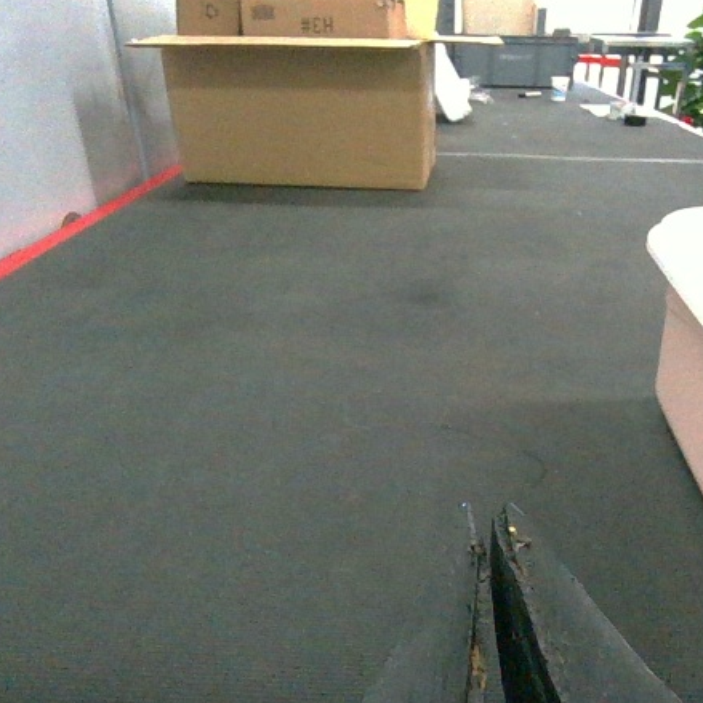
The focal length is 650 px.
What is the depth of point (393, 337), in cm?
65.5
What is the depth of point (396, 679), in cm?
6.6
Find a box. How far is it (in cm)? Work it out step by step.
Location: (212, 18)
Edges: (176, 10), (239, 10)
Size in the image = 239 - 176 = 63 px
Real size ≈ 10.7 cm
Depth = focal length · real size / size in the image = 650 · 10.7 / 63 = 110.4 cm
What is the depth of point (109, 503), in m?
0.433
